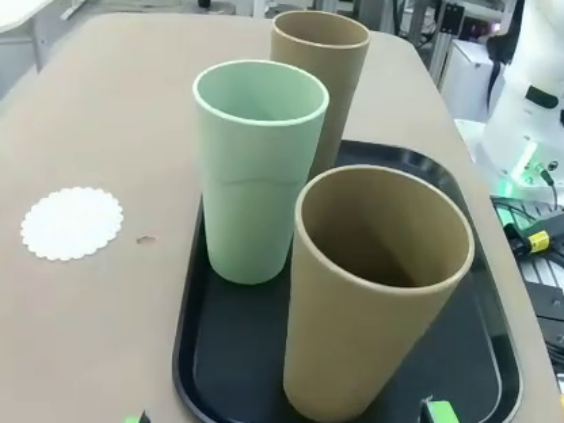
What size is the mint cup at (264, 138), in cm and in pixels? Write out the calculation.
Physical size ≈ 16.8 cm
Endpoints: (258, 61), (276, 275)
Size in the image = sqrt((276 - 258)^2 + (275 - 61)^2) = 215 px
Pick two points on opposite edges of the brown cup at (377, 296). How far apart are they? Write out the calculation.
Physical size ≈ 7.3 cm
Endpoints: (292, 290), (445, 301)
Size in the image = sqrt((445 - 292)^2 + (301 - 290)^2) = 153 px
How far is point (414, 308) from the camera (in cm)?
20.4
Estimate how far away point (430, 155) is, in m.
0.558
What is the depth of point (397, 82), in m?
0.689
